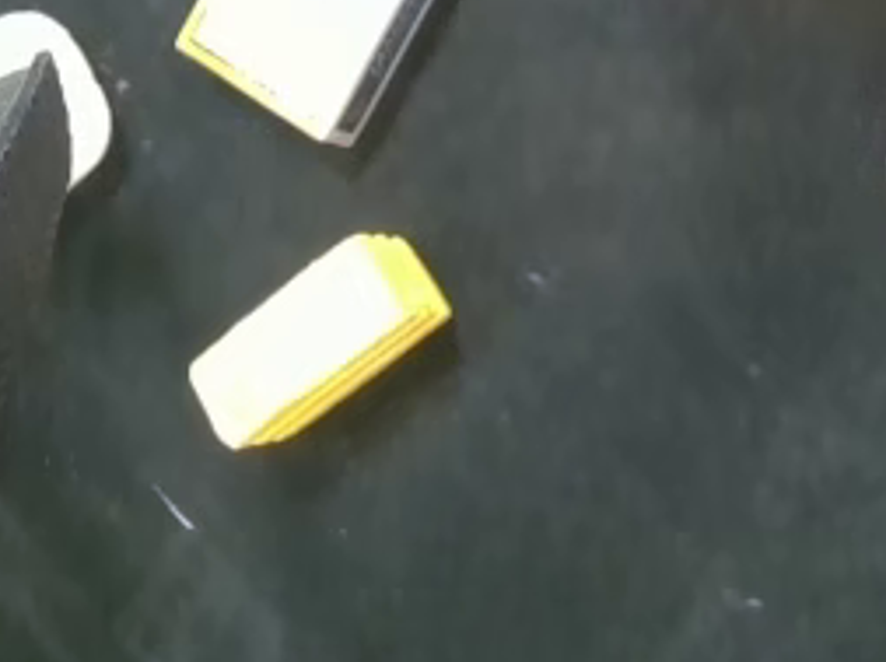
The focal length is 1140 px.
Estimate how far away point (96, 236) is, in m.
0.377
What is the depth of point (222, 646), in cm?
33.7
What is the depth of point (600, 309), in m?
0.302
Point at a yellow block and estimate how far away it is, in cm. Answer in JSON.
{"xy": [316, 341], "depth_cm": 30.3}
